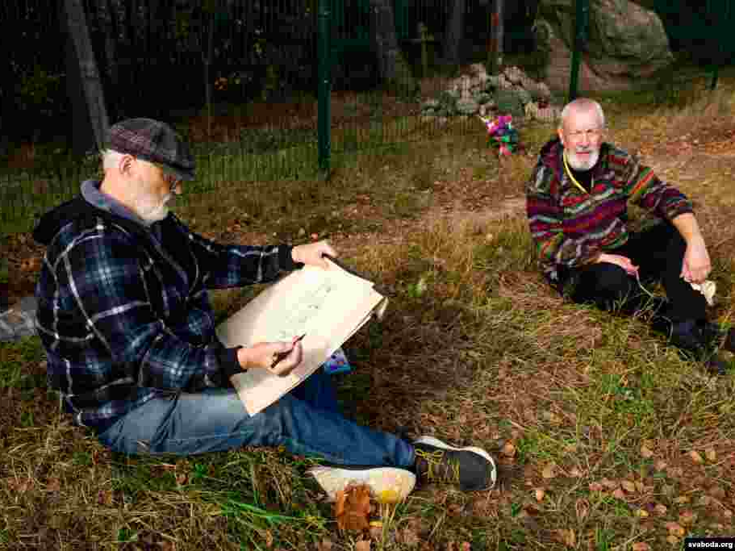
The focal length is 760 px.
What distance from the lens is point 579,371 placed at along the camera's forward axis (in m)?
3.63

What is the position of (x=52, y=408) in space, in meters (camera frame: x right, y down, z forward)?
(-1.26, 0.53, 3.05)

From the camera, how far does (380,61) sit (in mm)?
6830

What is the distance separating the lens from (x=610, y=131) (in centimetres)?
859

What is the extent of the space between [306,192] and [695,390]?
12.7 ft

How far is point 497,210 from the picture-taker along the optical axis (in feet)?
21.0

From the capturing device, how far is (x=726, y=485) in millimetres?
3020

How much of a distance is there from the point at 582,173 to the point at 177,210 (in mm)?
3596

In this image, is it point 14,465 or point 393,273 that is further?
point 393,273

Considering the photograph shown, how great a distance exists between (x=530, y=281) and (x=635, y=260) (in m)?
0.63

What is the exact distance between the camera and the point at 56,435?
9.30 ft

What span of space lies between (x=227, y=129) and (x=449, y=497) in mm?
5076

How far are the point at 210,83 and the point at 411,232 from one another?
2.92 metres

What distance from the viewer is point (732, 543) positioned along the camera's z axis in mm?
2771

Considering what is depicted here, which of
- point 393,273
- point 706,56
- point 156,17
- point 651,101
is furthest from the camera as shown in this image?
point 706,56

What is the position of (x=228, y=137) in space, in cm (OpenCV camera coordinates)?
(-131, -130, 720)

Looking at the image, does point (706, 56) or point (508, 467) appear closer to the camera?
point (508, 467)

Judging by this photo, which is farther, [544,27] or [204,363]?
[544,27]

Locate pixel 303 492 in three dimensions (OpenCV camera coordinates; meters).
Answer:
(-0.23, 0.79, 2.77)

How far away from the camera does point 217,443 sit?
2.55m

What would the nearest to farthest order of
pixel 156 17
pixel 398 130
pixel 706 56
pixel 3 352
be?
pixel 3 352, pixel 156 17, pixel 398 130, pixel 706 56

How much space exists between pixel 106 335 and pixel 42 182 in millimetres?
5225

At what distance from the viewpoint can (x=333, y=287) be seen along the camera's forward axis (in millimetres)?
2725
